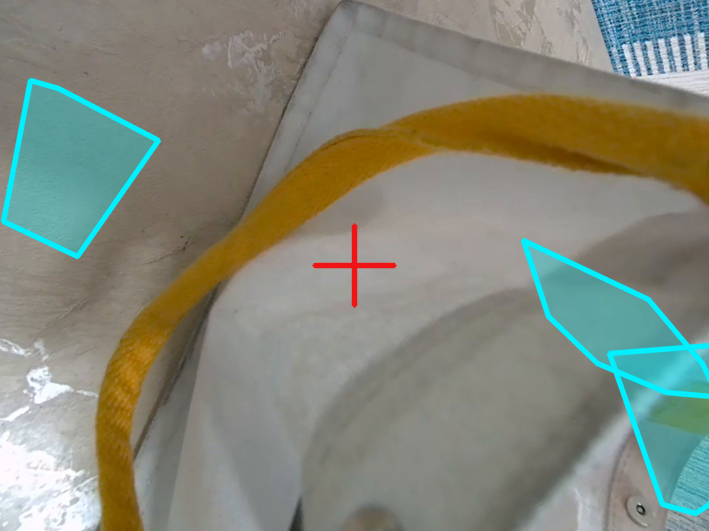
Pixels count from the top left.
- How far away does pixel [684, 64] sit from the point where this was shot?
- 60 centimetres
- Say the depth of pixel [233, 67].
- 20 centimetres
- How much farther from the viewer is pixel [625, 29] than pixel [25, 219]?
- 42 centimetres
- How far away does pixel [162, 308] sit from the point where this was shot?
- 19 centimetres
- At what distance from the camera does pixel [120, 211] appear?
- 18 centimetres
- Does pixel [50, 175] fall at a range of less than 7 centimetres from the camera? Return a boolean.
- false
